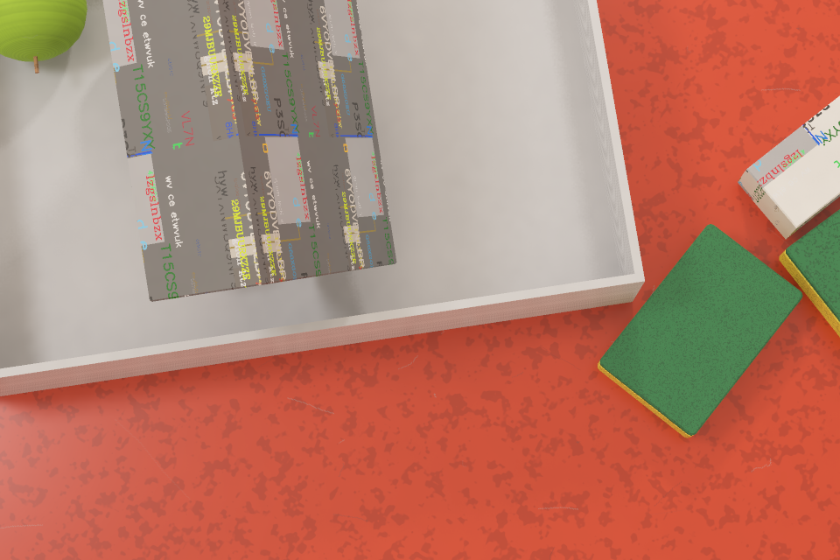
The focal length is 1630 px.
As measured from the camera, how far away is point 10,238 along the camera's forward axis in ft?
3.308

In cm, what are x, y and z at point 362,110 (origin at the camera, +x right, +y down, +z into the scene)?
(-3.3, -9.8, 94.0)

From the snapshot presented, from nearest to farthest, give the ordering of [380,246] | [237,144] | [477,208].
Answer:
[237,144] < [380,246] < [477,208]

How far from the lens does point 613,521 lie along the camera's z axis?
38.16 inches

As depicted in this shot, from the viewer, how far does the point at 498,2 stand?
1.023 metres

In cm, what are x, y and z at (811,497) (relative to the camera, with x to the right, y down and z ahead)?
(23.3, 12.9, 96.8)

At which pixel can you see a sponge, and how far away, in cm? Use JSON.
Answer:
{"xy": [699, 331], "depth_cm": 96.2}

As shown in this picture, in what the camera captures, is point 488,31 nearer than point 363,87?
No

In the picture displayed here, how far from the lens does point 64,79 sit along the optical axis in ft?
3.361

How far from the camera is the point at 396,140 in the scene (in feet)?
3.315

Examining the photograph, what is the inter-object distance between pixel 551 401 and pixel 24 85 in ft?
1.262

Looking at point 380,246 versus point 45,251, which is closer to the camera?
point 380,246

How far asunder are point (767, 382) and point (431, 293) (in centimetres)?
21.0

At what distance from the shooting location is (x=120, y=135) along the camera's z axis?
101.7 cm

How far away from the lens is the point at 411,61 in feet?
3.342

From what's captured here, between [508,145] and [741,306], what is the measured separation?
6.83 inches

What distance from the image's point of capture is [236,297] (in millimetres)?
997

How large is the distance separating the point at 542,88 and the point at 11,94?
33.3cm
